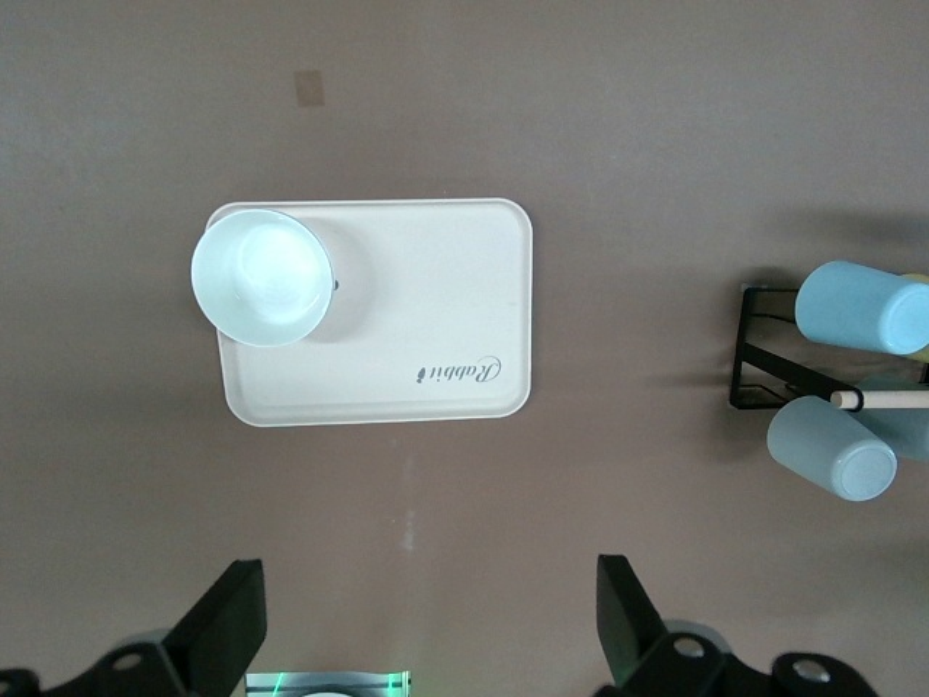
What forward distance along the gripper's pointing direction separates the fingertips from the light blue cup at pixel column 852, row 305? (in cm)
29.6 cm
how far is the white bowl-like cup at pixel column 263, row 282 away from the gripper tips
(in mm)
425 mm
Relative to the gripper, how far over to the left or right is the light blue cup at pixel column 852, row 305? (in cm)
32.1 cm right
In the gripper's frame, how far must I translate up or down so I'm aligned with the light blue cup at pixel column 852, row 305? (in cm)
7.6 cm up
